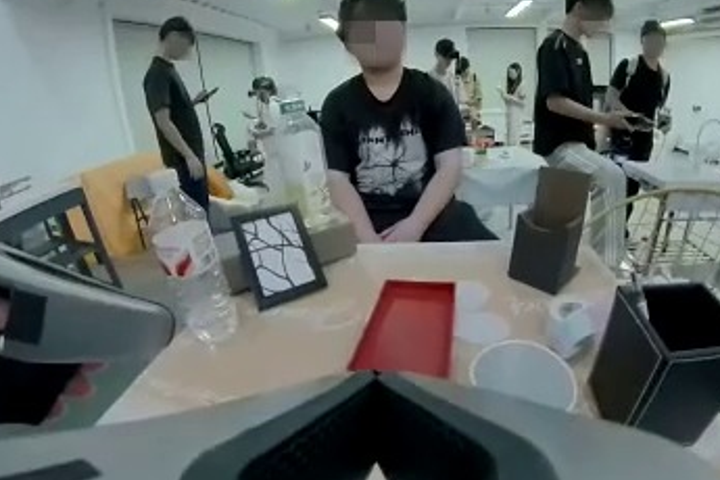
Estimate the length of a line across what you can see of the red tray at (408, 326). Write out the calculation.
Physical size ≈ 10.9 cm
Opposite edges: (365, 323), (454, 331)
Size in pixels = √((454 − 365)² + (331 − 323)²) = 89 px
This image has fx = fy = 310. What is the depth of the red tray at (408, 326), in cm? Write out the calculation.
Distance from the camera = focal length × physical size ÷ size in pixels = 310 × 10.9 ÷ 89 = 38.0 cm
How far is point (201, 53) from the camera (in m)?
3.571
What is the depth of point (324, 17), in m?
4.198
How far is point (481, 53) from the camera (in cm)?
486.1
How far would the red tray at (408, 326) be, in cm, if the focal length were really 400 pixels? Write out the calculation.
Distance from the camera = focal length × physical size ÷ size in pixels = 400 × 10.9 ÷ 89 = 49.0 cm
